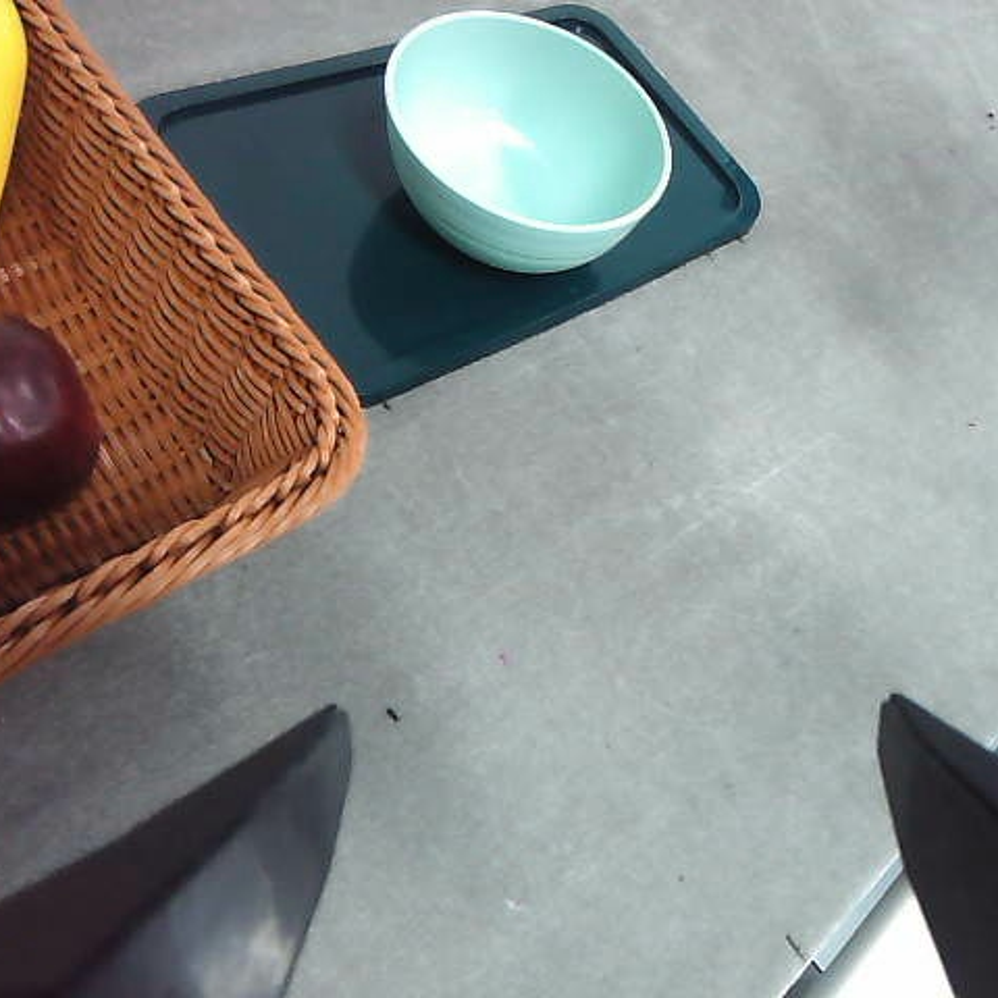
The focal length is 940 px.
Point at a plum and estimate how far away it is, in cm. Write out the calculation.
Position in the image: (5, 423)
Edge pixels: (19, 319), (19, 520)
Size in the image = 520 − 319 = 201 px
Actual size ≈ 5.7 cm
Distance = focal length × actual size / size in the image = 940 × 5.7 / 201 = 26.7 cm
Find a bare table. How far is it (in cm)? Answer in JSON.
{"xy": [645, 562], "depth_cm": 38.0}
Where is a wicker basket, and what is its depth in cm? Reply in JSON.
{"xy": [206, 396], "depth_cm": 32.2}
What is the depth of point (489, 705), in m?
0.33
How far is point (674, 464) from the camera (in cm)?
40.7
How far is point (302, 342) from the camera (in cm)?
29.9
